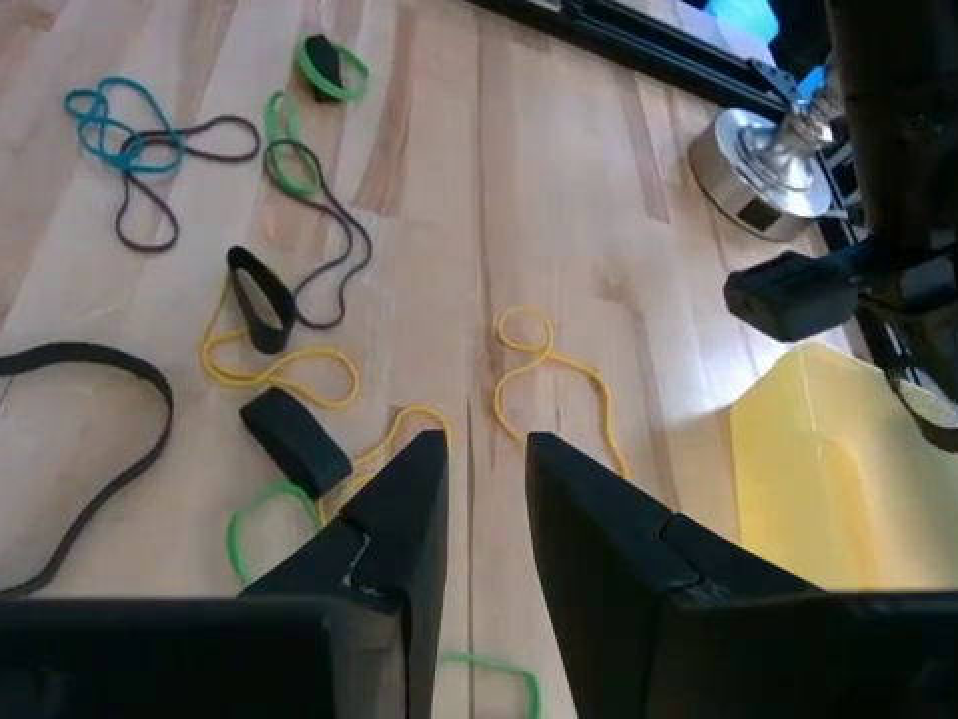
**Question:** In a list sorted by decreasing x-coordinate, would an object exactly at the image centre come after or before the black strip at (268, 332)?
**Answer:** Before.

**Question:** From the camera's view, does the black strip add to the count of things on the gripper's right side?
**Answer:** No.

